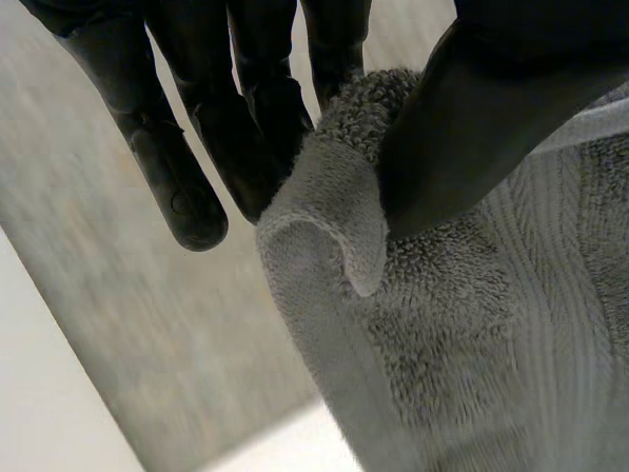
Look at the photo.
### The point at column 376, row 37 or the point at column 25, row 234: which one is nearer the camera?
the point at column 25, row 234

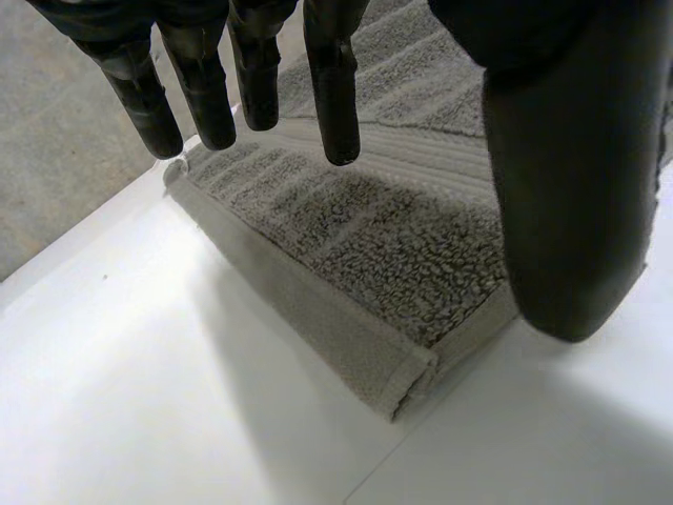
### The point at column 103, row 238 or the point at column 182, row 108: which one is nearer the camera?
the point at column 103, row 238

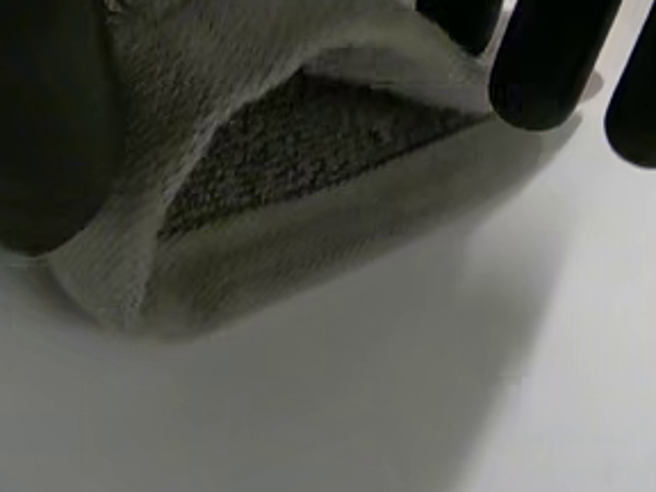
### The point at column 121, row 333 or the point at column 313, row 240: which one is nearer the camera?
the point at column 121, row 333

